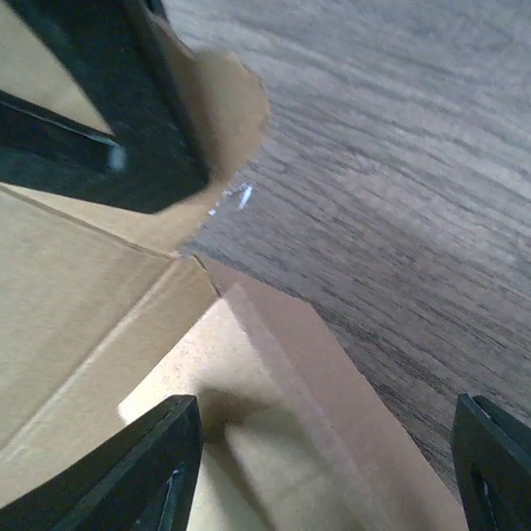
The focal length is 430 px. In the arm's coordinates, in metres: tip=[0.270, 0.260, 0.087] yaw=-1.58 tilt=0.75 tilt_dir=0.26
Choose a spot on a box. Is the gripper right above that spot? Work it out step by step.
Box: pixel (94, 321)
Going straight down, the gripper lands at: (326, 421)
Offset right in the picture ≈ -0.055 m
Offset up in the picture ≈ 0.021 m
Picture right, in the arm's axes = (cos(yaw), sin(yaw)) = (cos(-1.58), sin(-1.58)) = (-0.009, -1.000)
Picture up, in the arm's axes = (-sin(yaw), cos(yaw)) = (1.000, -0.009)
Move = offset right × picture right + offset up × picture up = -0.055 × (-0.009, -1.000) + 0.021 × (1.000, -0.009) = (0.021, 0.055) m
Target = tip + move = (0.270, 0.260) + (0.021, 0.055) = (0.291, 0.315) m
Distance to move = √(0.021² + 0.055²) = 0.059 m
Lined up (within 0.02 m)? 0.059 ≥ 0.02, so no
